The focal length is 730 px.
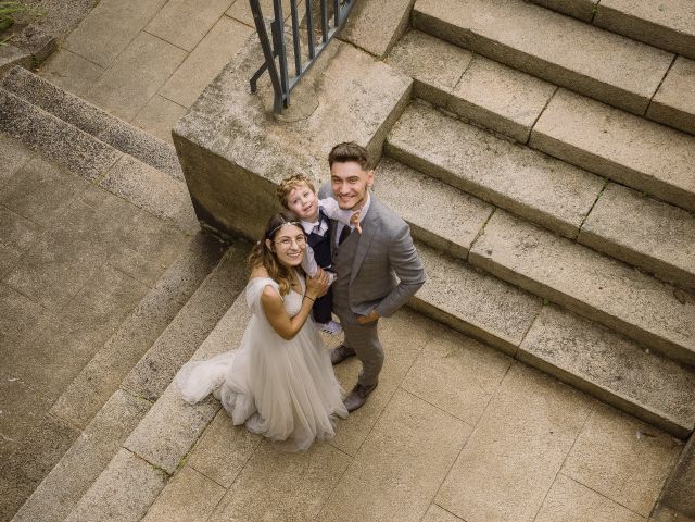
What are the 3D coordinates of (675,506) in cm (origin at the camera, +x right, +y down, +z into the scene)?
(197, 147, 438)

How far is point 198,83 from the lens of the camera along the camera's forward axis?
693 centimetres

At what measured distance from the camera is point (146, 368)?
17.1 ft

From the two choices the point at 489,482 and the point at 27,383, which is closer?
the point at 489,482

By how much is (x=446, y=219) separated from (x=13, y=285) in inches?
136

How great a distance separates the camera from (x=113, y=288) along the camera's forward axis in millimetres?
5840

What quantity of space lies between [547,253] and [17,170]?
4.50m

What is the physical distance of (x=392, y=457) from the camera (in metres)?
4.67

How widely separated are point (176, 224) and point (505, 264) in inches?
110

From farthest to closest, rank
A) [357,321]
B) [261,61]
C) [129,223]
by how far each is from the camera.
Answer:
[129,223]
[261,61]
[357,321]

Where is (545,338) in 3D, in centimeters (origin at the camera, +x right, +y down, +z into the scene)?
(132, 52, 486)

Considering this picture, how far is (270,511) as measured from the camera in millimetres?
4488

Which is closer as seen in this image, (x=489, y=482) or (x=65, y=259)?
(x=489, y=482)

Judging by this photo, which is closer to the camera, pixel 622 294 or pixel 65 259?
pixel 622 294

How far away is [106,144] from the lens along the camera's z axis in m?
6.47

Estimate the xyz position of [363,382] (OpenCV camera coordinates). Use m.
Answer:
(0.10, 0.78, 4.69)

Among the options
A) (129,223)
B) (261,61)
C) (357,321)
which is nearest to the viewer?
(357,321)

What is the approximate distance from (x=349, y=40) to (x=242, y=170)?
125 centimetres

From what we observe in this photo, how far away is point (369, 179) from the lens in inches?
140

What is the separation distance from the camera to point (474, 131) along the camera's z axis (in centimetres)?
526

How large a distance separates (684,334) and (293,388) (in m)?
2.49

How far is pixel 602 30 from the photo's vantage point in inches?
202

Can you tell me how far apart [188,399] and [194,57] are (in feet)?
12.2
